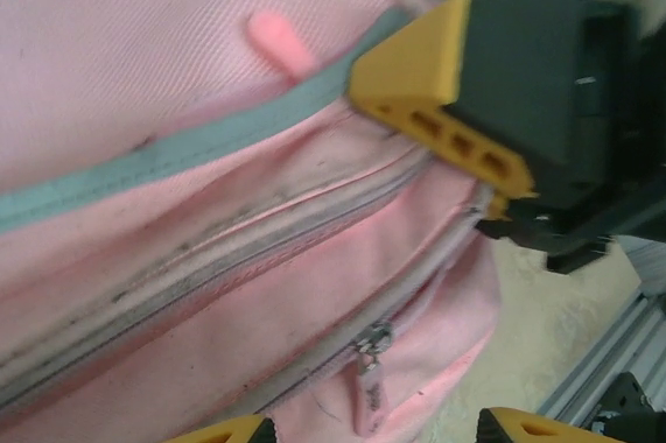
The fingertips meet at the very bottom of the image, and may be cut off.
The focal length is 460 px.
Looking at this photo, what's the depth of the pink backpack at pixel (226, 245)?
(A) 4 in
(B) 3 in
(A)
gripper cam: up or down to line up with the pink backpack?
(A) up
(B) down
(A)
